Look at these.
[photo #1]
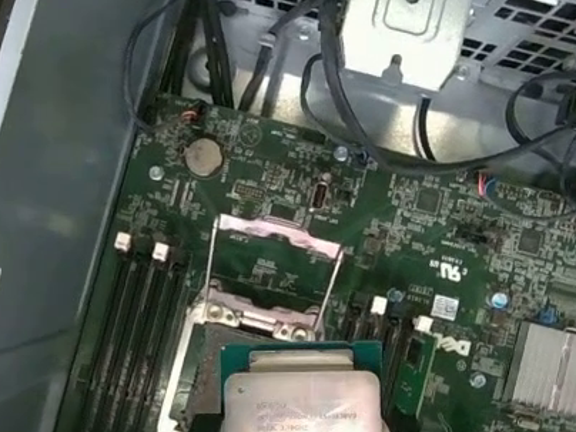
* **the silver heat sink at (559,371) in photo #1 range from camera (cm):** 29.1
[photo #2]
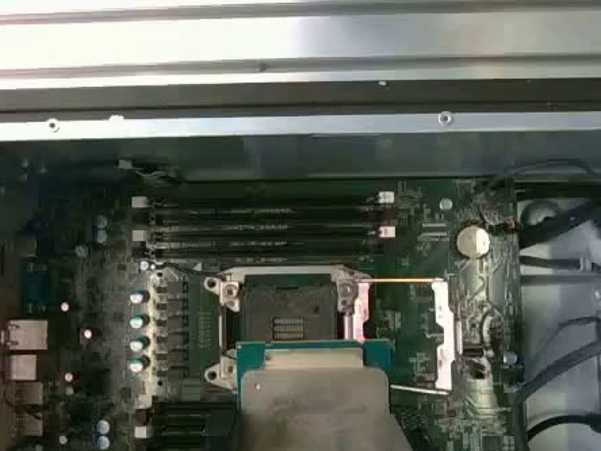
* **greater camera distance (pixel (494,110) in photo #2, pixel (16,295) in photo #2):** pixel (16,295) in photo #2
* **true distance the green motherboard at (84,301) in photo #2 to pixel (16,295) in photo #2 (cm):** 3.8
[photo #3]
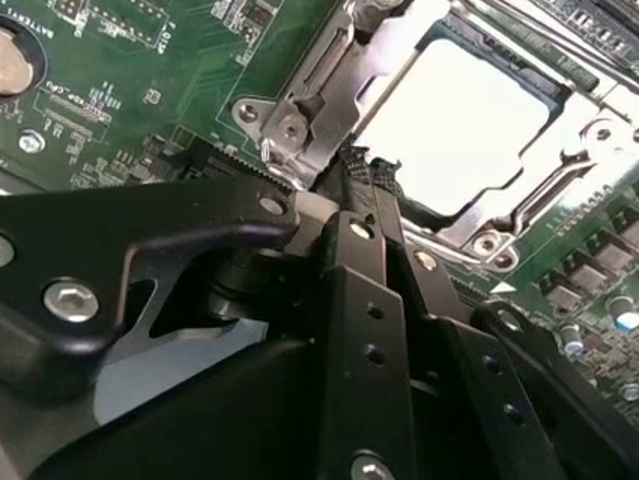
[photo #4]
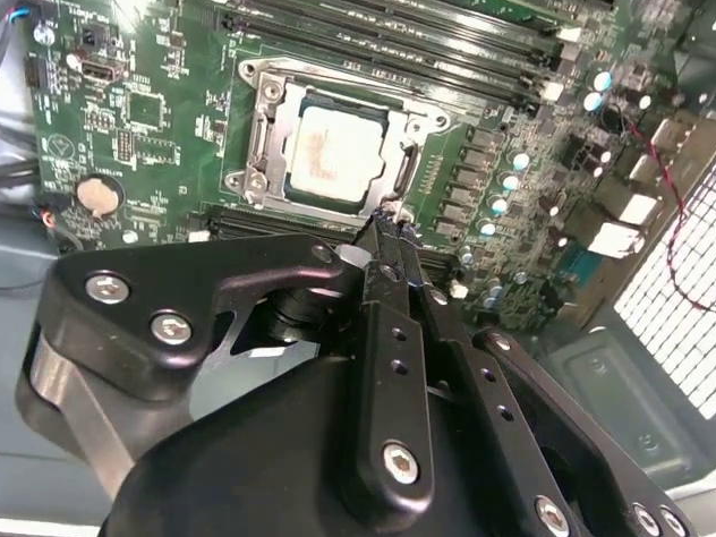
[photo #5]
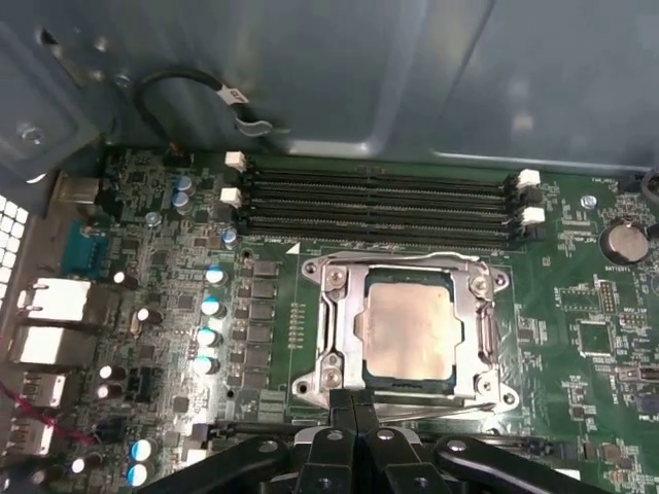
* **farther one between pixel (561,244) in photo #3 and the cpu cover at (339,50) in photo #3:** pixel (561,244) in photo #3
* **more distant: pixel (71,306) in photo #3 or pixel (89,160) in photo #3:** pixel (89,160) in photo #3
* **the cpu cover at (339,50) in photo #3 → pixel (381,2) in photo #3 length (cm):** 1.6
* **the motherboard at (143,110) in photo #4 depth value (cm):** 21.1
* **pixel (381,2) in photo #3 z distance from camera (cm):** 14.0
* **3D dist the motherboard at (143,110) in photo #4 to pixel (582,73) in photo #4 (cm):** 20.9
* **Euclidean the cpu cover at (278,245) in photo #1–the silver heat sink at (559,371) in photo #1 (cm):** 15.8
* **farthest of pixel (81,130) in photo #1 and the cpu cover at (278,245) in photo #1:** cpu cover at (278,245) in photo #1
